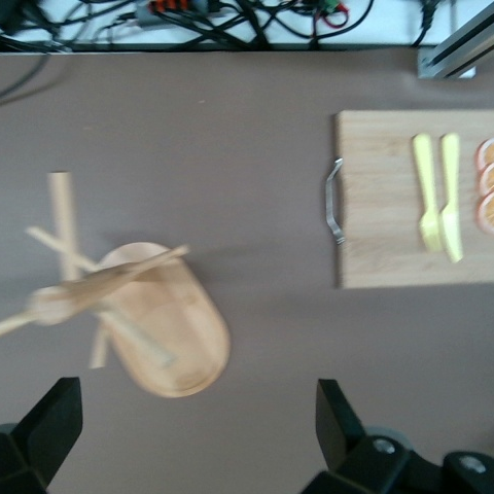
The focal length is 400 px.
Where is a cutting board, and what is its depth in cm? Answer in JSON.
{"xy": [383, 252], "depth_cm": 53.9}
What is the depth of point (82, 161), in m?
0.527
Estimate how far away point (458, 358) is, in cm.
56.6
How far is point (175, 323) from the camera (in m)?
0.528
